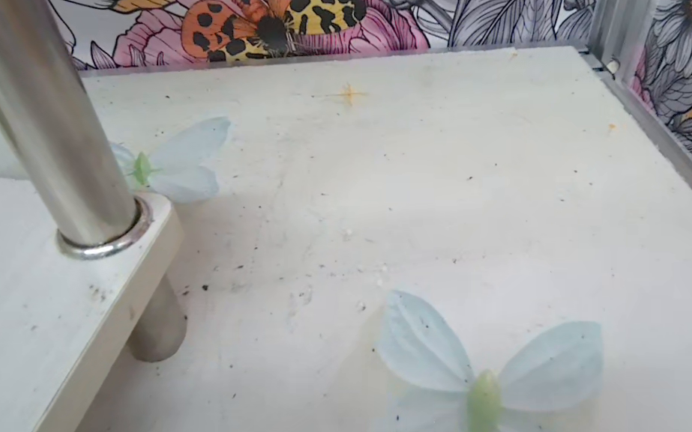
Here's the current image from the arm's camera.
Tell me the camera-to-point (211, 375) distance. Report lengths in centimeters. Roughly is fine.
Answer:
23
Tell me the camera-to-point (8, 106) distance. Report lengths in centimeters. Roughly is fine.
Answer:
15
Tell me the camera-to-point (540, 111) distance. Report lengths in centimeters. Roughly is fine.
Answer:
35
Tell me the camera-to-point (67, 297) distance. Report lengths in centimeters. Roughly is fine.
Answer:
18
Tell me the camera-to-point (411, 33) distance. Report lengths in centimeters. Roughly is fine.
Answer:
45
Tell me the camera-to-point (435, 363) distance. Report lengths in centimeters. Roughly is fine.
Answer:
22
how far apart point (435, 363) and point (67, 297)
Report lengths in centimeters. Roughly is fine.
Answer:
14
